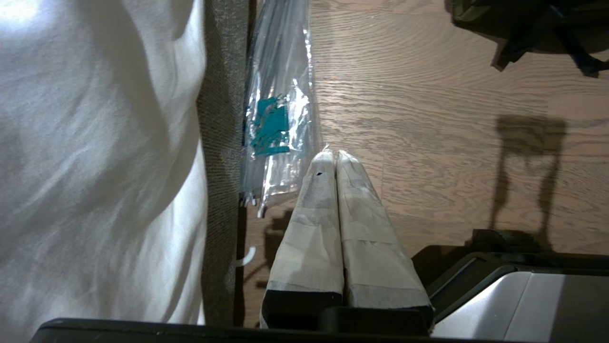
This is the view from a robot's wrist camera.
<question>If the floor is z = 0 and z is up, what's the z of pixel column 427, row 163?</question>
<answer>Approximately 0.0 centimeters</answer>
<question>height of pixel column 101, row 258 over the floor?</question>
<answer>Approximately 43.1 centimeters</answer>
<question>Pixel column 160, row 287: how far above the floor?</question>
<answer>Approximately 38.2 centimeters</answer>
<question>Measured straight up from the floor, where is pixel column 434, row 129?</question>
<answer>Approximately 0.0 centimeters</answer>
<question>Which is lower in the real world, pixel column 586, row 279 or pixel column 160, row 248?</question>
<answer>Pixel column 586, row 279</answer>
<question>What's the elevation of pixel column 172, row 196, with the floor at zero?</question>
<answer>Approximately 35.2 centimeters</answer>
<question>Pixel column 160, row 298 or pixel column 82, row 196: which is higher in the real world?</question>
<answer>Pixel column 82, row 196</answer>
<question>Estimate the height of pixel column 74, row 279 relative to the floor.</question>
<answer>Approximately 44.9 centimeters</answer>
